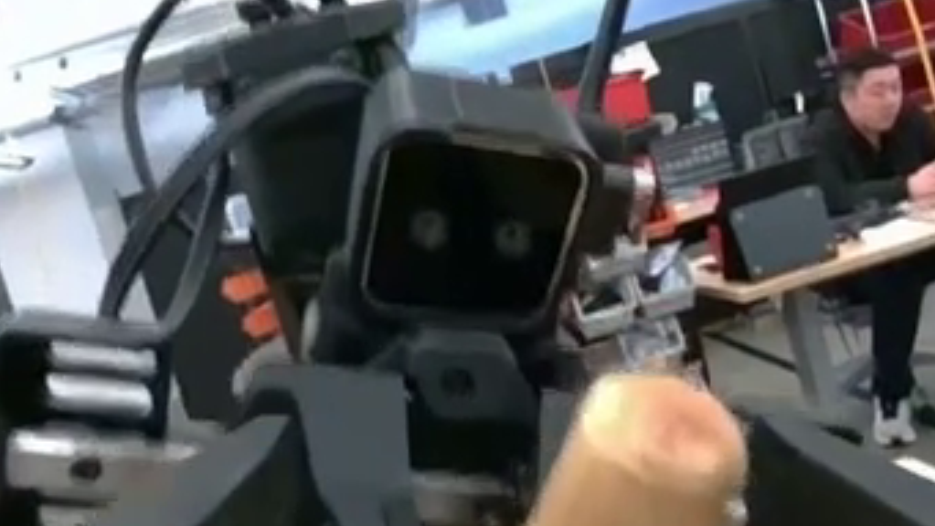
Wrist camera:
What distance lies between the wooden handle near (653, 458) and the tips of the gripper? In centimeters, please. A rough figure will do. 3 centimeters
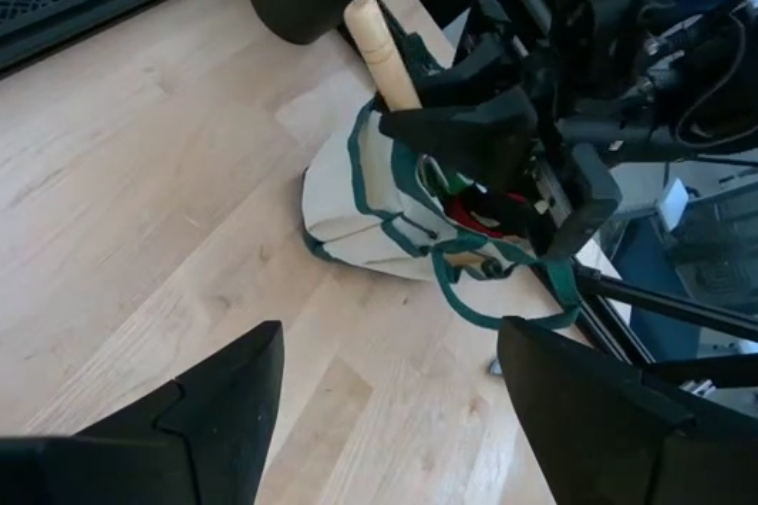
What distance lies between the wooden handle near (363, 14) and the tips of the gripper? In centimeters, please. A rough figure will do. 16 centimeters
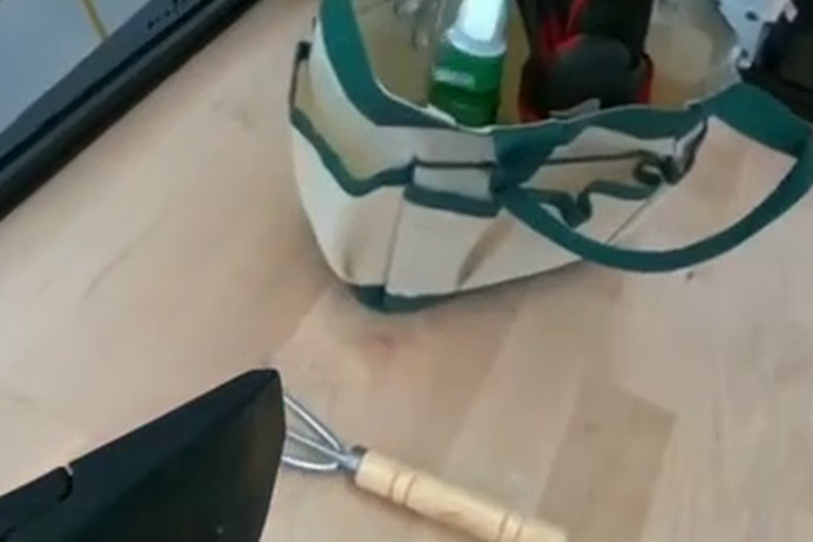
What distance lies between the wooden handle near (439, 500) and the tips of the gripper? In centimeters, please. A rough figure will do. 23 centimeters
